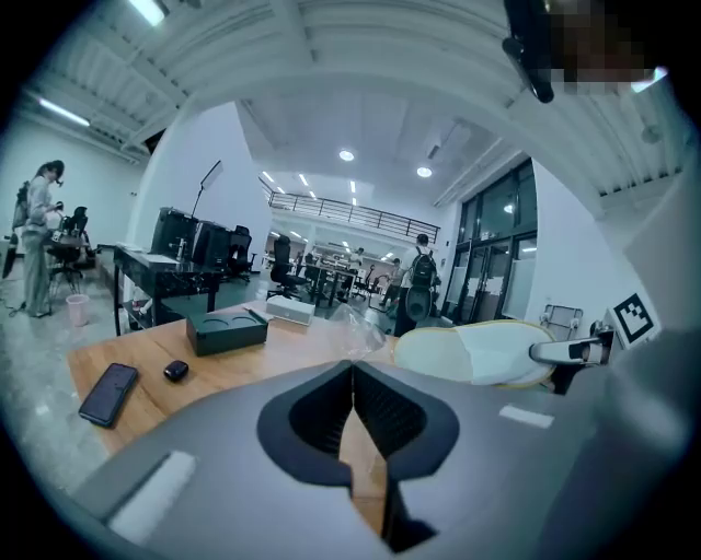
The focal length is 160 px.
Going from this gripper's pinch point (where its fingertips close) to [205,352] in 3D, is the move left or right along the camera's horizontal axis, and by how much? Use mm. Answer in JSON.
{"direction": "left", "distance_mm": 399}

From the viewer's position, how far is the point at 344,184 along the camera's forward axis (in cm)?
630.5

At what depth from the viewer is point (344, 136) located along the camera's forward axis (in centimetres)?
446.7

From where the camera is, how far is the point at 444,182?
198.16 inches

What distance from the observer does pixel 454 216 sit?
524.9cm

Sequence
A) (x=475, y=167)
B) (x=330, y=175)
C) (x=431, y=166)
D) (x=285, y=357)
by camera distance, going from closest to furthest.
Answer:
(x=285, y=357) < (x=475, y=167) < (x=431, y=166) < (x=330, y=175)

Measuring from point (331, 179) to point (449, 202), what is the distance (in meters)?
4.880

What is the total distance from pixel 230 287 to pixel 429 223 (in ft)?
23.140

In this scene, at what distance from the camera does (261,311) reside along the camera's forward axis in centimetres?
78.4

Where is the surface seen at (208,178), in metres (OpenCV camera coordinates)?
(-1.744, -1.270, 1.475)

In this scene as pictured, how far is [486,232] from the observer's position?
3902 mm

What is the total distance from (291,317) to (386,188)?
22.925ft

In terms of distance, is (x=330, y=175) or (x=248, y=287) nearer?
(x=248, y=287)

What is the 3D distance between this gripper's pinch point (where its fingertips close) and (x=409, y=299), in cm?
237.7

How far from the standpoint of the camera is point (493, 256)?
3535 millimetres

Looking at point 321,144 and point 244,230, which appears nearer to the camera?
point 244,230

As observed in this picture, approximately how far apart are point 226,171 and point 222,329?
3.535 metres

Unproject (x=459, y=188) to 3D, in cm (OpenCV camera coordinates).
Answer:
(377.6, -321.4, 467.5)

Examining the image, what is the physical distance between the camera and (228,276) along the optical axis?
3.040 m

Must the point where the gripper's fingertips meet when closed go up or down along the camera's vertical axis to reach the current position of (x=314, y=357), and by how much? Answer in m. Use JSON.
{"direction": "down", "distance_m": 0.211}

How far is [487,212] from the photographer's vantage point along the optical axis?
12.863 ft

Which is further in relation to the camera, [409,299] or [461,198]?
[461,198]

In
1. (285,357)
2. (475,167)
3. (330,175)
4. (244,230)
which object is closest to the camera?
(285,357)

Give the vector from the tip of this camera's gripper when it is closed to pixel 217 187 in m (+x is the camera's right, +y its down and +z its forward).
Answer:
(-2.367, -1.729, 2.135)

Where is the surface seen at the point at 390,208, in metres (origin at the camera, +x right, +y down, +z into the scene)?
(1.655, -3.005, 6.370)

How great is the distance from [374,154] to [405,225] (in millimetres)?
2962

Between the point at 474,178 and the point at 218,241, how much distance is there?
6874 mm
